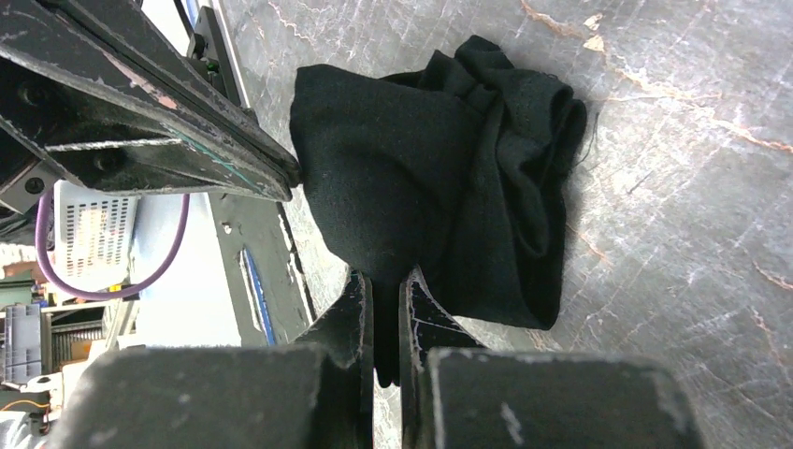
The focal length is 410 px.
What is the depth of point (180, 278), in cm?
48.8
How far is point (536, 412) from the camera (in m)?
0.031
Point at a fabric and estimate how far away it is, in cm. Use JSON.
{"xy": [436, 147], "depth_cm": 13.7}
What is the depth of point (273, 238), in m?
0.305
